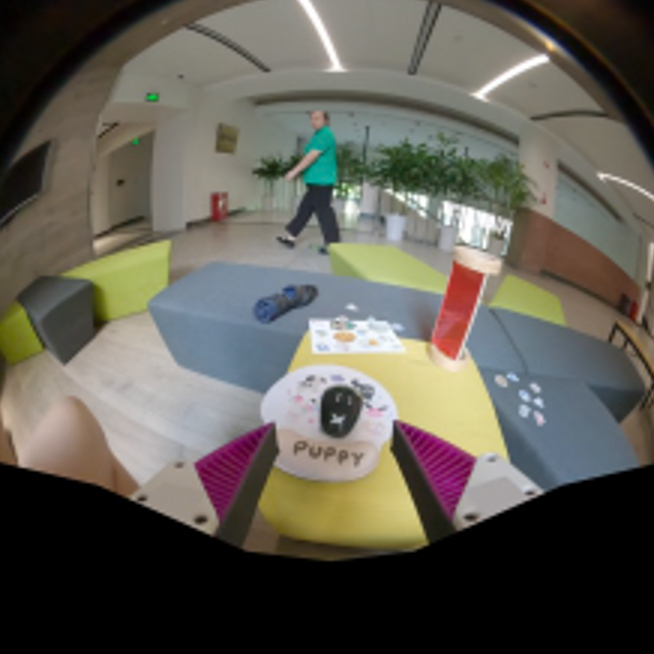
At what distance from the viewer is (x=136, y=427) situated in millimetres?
733

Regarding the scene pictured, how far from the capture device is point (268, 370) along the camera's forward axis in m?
0.867

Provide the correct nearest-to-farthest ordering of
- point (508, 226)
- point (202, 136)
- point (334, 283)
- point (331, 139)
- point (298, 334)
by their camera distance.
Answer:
1. point (298, 334)
2. point (334, 283)
3. point (331, 139)
4. point (202, 136)
5. point (508, 226)

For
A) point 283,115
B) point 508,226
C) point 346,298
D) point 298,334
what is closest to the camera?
point 298,334

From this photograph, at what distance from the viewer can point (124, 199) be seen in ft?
15.398

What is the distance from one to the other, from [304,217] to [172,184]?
302.7 centimetres

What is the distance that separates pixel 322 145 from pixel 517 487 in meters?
2.894

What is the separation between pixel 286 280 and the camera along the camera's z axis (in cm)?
101.3

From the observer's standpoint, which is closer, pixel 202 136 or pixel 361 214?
pixel 202 136

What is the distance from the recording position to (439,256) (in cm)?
335.0

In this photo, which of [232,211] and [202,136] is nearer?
[202,136]

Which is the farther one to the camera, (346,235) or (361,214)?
(361,214)

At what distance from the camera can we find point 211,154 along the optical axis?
3.999m

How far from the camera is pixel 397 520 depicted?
0.301 meters

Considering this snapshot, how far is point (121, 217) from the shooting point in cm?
484.5

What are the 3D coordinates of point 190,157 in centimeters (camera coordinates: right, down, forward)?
(-250.9, -307.7, 353.0)

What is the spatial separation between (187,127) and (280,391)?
16.825 ft

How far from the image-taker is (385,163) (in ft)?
11.345

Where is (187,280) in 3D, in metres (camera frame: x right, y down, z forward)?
(-0.588, -0.194, 0.984)

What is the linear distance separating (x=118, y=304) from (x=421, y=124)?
24.065 feet

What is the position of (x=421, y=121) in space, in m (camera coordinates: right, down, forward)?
(2.339, -5.115, 4.668)

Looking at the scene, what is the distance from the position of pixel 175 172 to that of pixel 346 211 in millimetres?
3940

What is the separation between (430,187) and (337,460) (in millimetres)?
4180
